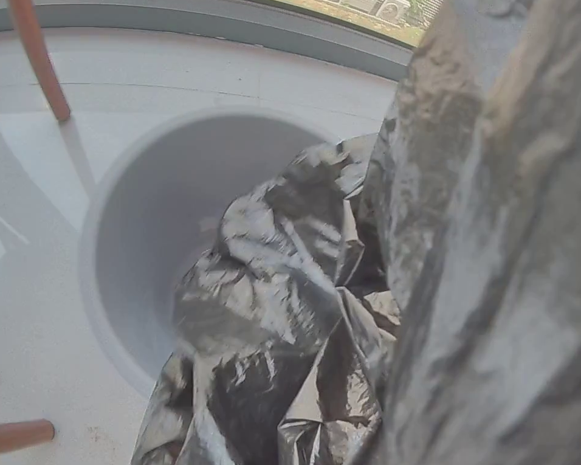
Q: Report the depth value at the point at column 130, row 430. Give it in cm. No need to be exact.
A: Roughly 34 cm
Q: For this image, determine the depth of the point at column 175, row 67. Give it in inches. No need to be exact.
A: Roughly 21 in
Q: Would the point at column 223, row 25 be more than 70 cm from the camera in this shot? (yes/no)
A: No
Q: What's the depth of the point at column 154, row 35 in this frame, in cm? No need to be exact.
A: Roughly 55 cm
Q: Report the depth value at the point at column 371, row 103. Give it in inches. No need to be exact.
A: Roughly 25 in
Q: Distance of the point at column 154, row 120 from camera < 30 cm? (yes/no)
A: No
